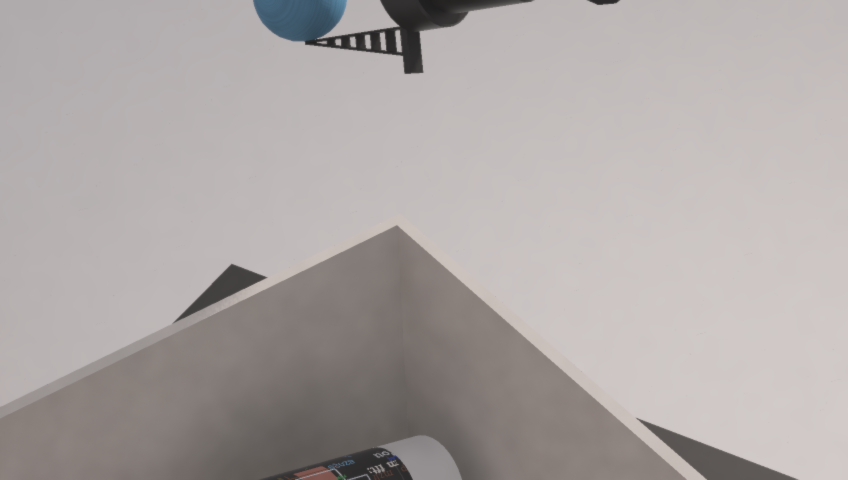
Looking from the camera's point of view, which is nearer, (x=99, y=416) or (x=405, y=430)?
(x=99, y=416)

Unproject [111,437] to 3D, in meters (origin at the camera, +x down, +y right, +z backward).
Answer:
(0.126, -0.200, -0.903)

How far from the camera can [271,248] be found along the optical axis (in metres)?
2.556

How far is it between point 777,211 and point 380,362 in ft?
5.606

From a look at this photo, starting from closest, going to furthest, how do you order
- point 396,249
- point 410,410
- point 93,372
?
point 93,372, point 396,249, point 410,410

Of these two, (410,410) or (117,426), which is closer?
(117,426)

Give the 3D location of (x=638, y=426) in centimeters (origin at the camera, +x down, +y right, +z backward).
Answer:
(10.8, 12.4, -81.8)

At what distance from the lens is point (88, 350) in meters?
2.371

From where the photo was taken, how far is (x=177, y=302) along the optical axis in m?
2.454

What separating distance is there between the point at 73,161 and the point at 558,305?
1019 millimetres

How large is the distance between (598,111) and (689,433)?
0.863 metres

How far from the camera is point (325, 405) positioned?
1.019 meters

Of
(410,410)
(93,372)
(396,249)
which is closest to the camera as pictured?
(93,372)

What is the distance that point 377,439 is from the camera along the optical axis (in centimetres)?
108.0

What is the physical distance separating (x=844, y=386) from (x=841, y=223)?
0.411 meters

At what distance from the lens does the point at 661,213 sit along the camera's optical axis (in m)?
2.598

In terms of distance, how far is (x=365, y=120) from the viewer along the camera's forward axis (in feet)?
9.340

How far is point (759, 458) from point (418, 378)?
4.086 feet

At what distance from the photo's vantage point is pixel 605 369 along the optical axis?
2.302 m

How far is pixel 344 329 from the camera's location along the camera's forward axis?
98.7 centimetres

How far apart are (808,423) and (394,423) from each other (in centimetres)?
128.8

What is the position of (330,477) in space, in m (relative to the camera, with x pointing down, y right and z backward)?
(0.158, -0.062, -0.938)
